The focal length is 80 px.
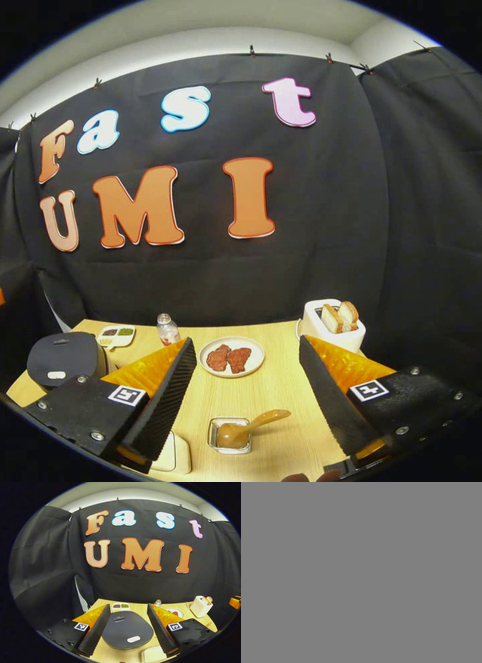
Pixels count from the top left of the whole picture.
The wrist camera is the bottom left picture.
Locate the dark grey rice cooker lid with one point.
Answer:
(127,630)

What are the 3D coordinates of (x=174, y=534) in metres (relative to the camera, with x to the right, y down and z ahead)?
(0.485, -0.402, 0.531)

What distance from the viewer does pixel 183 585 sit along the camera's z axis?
62.3 centimetres

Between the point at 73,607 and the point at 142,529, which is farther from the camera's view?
the point at 73,607

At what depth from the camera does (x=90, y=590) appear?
1072 millimetres

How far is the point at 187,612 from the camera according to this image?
1.519ft

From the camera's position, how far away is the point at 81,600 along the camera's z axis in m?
1.078

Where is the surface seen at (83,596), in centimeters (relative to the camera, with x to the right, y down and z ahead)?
(-55.3, 40.2, 105.7)

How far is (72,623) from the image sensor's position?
0.065 m

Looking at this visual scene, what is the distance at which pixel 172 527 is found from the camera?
1.689 feet

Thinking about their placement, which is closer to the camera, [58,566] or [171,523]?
[171,523]

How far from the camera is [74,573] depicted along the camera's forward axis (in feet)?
3.109

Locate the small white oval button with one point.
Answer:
[133, 639]

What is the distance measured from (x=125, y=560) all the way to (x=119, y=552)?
102mm

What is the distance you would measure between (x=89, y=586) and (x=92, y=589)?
50 millimetres

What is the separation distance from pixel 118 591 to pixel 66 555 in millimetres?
804

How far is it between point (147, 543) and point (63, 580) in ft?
3.208

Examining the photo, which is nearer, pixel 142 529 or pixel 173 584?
pixel 142 529

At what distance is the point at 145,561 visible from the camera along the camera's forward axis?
672mm
